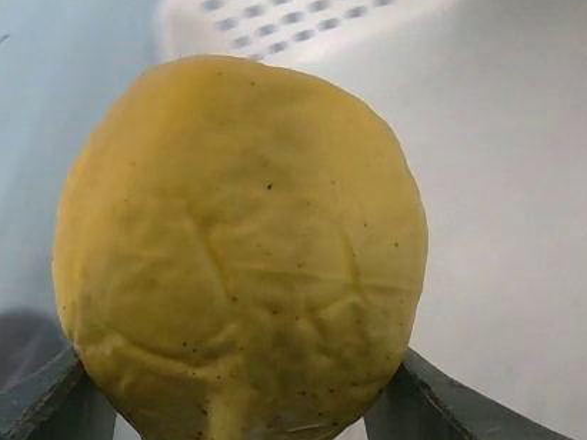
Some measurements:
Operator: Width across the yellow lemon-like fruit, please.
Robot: That'd be about 6.5 cm.
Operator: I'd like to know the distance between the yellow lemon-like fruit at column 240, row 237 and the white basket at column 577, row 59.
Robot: Close to 26.0 cm.
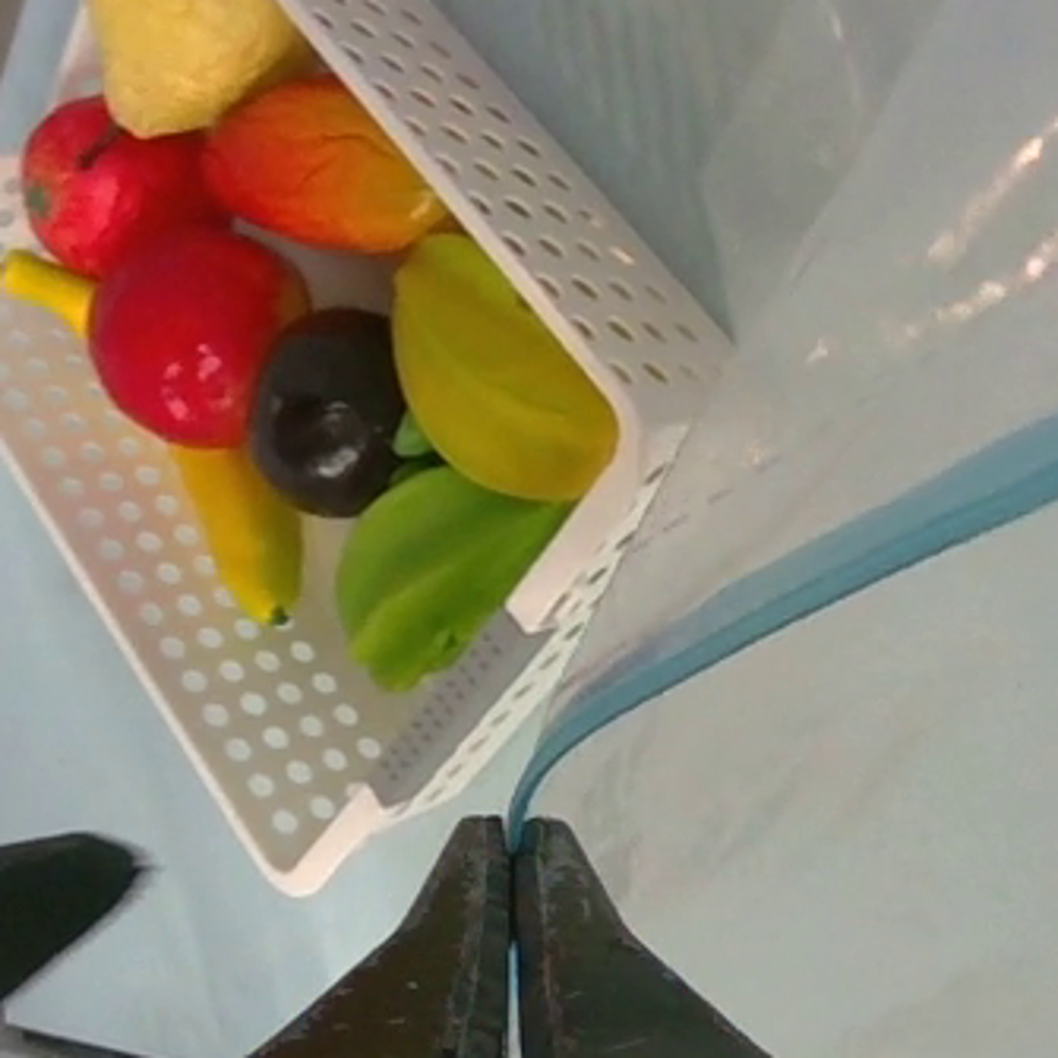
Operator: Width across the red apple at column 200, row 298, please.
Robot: That'd be about 5.8 cm.
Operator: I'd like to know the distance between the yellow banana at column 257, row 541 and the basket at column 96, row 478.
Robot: Close to 7.5 cm.
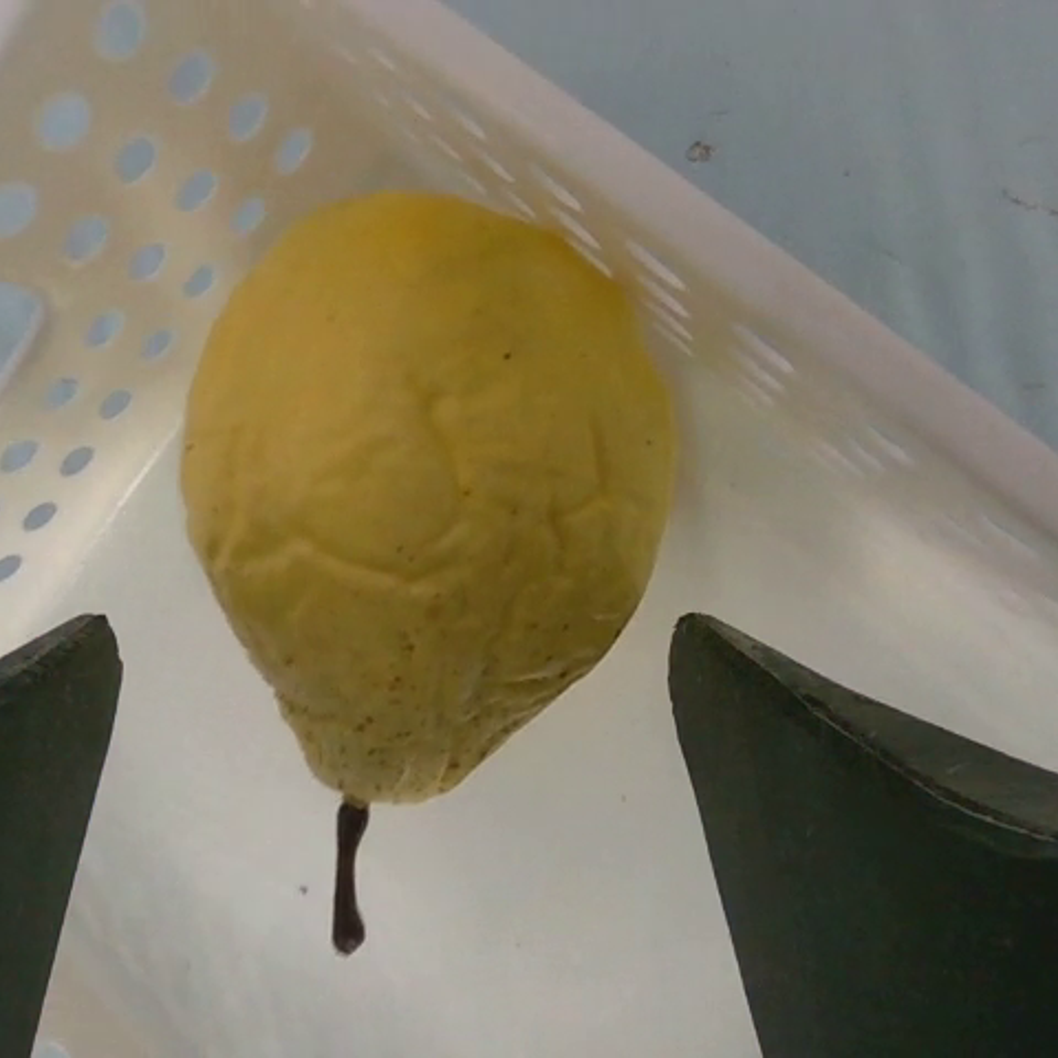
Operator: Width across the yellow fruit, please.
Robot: That'd be about 7.1 cm.
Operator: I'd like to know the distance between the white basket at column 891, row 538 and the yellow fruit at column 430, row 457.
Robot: Close to 8.6 cm.
